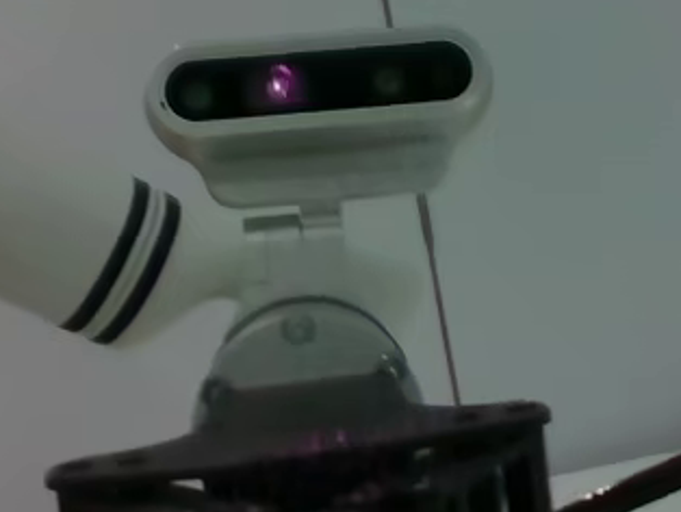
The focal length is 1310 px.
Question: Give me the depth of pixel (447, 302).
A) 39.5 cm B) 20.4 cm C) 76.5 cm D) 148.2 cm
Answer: C

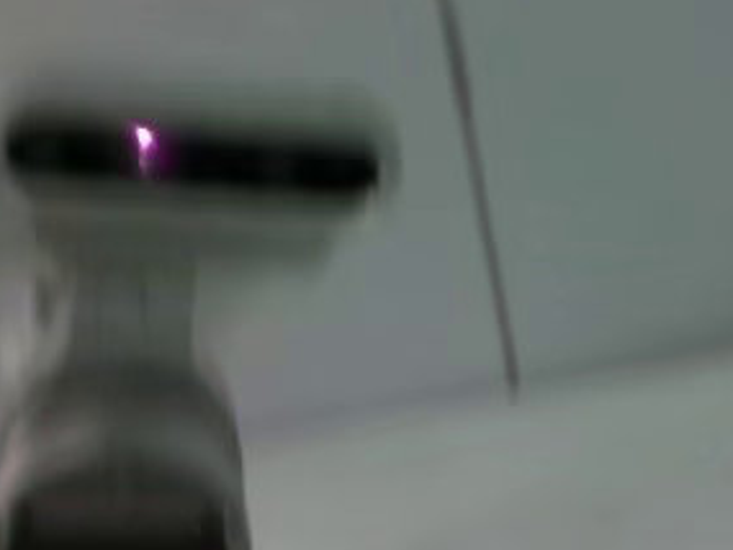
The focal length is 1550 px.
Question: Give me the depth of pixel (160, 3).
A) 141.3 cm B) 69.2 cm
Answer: B

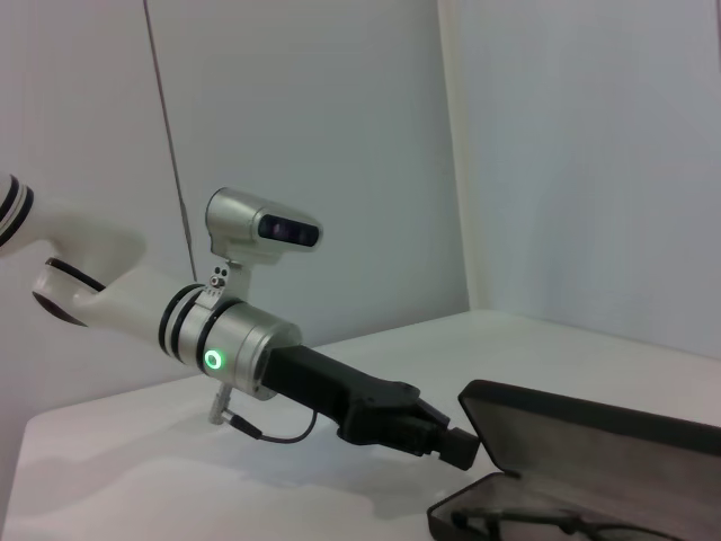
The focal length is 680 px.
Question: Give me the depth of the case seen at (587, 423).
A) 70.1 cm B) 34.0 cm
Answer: B

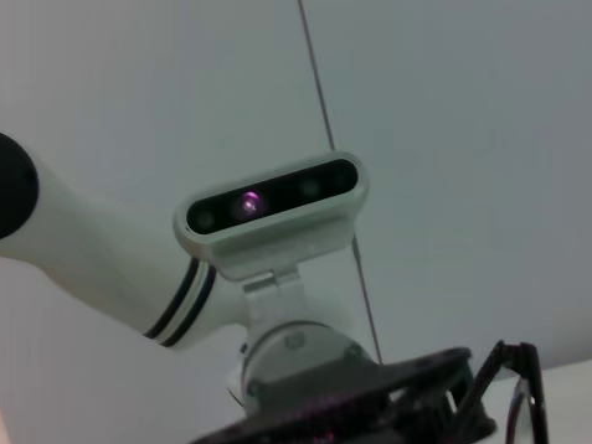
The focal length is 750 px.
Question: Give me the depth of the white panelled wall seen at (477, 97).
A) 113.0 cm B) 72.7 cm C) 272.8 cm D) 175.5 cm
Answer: B

